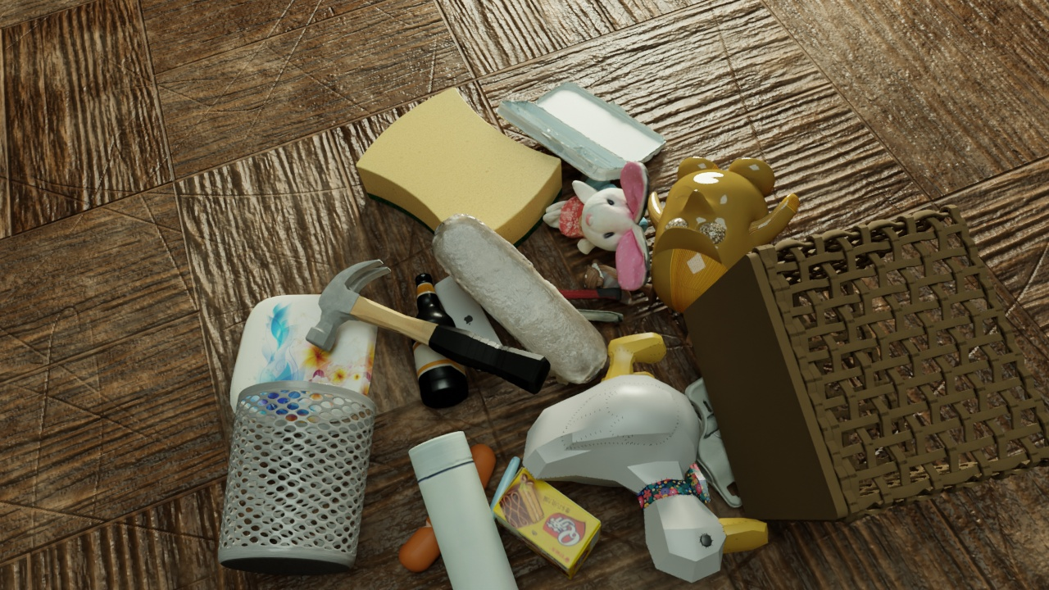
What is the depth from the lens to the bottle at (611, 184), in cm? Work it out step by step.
Edge pixels: (587, 176), (649, 226)
Physical span across the line of sight ≈ 11.2 cm
Span in pixels = √((649 − 587)² + (226 − 176)²) = 80 px
Focal length ≈ 750 px
Depth = focal length × physical span / span in pixels = 750 × 11.2 / 80 = 105.0 cm
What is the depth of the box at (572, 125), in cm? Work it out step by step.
Edge pixels: (504, 101), (618, 178)
Physical span across the line of sight ≈ 20.3 cm
Span in pixels = √((618 − 504)² + (178 − 101)²) = 138 px
Depth = focal length × physical span / span in pixels = 750 × 20.3 / 138 = 110.3 cm
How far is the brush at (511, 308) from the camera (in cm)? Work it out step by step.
Edge pixels: (442, 221), (598, 374)
Physical span across the line of sight ≈ 27.3 cm
Span in pixels = √((598 − 442)² + (374 − 221)²) = 219 px
Depth = focal length × physical span / span in pixels = 750 × 27.3 / 219 = 93.5 cm
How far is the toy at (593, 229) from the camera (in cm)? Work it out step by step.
Edge pixels: (628, 162), (628, 291)
Physical span across the line of sight ≈ 17.0 cm
Span in pixels = 291 − 162 = 129 px
Depth = focal length × physical span / span in pixels = 750 × 17.0 / 129 = 98.8 cm
